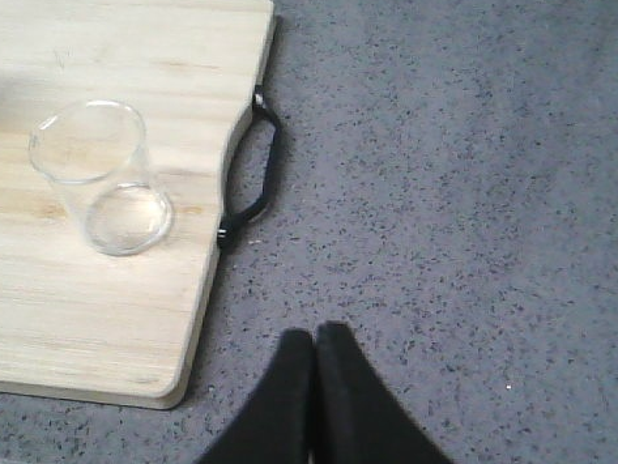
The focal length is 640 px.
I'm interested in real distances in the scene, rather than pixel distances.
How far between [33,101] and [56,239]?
10.7 centimetres

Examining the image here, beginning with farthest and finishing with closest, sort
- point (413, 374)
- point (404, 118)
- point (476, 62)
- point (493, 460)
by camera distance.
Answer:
point (476, 62)
point (404, 118)
point (413, 374)
point (493, 460)

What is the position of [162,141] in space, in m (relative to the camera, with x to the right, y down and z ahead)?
(-0.080, -0.049, 0.350)

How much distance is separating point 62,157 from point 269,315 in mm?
119

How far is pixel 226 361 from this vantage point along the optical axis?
29.2 cm

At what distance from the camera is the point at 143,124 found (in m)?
0.277

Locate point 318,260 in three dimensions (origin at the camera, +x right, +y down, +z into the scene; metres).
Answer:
(0.005, 0.014, 0.323)

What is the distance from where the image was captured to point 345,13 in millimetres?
438

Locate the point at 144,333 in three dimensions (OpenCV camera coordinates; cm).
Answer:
(-7.1, 4.4, 28.1)

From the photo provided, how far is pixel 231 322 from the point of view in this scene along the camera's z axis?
0.304 metres

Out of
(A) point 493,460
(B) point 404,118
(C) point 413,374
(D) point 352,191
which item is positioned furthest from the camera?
(B) point 404,118

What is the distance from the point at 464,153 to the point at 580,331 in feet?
0.383

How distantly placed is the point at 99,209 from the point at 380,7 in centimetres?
25.7

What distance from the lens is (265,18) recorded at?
1.341 ft

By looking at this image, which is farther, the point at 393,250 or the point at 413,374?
the point at 393,250

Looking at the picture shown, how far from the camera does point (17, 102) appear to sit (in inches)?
14.70

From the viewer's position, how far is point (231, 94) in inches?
14.56

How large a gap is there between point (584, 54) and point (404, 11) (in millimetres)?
122

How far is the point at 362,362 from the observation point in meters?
0.100

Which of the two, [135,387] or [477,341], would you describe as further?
[477,341]

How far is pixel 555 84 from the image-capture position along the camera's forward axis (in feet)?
1.285

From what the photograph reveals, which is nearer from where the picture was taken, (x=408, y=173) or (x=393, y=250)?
(x=393, y=250)

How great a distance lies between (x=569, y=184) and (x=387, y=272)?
116 millimetres
